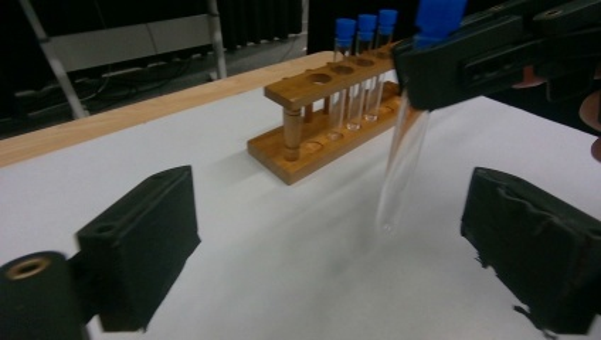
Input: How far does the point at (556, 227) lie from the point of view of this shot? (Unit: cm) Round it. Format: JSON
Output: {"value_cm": 6}
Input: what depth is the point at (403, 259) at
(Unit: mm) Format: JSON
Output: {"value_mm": 226}
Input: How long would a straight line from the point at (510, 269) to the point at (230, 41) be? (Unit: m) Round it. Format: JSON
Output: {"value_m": 2.42}
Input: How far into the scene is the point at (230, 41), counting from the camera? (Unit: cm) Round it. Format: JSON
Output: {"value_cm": 222}
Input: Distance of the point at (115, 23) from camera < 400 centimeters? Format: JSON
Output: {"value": true}
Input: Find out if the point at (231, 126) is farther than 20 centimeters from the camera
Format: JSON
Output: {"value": true}
